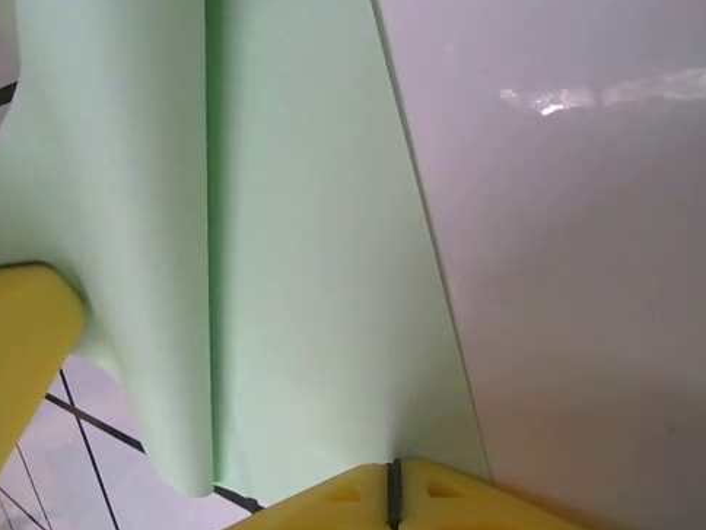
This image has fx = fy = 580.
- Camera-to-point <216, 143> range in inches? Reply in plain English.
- About 3.9 inches from the camera.
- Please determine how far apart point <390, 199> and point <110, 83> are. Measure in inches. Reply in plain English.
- Around 1.6 inches.
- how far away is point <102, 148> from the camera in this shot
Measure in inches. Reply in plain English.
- It's about 3.3 inches away.
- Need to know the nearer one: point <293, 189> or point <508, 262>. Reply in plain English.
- Point <508, 262> is nearer the lens.
